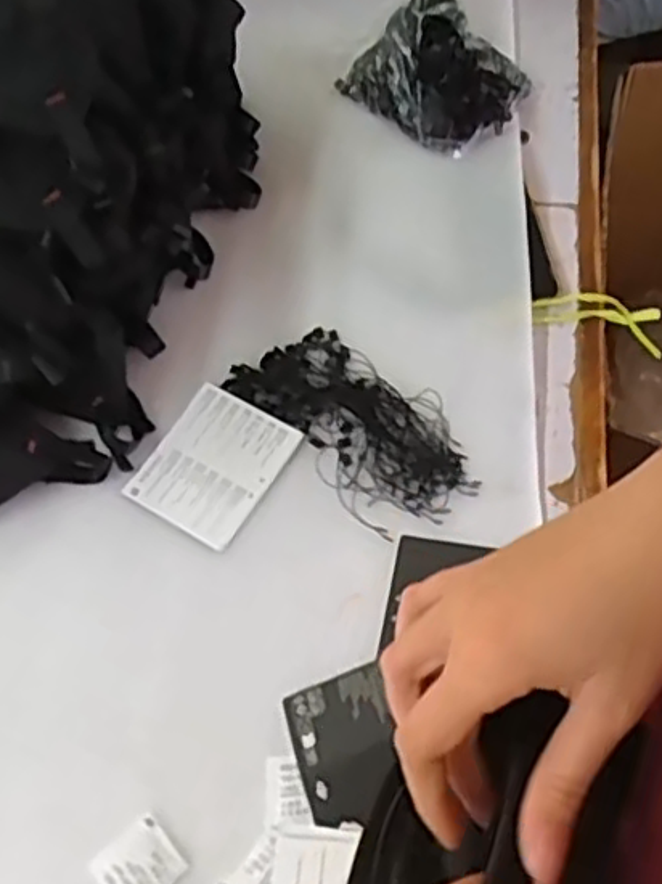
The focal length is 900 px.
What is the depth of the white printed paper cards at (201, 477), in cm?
63.4
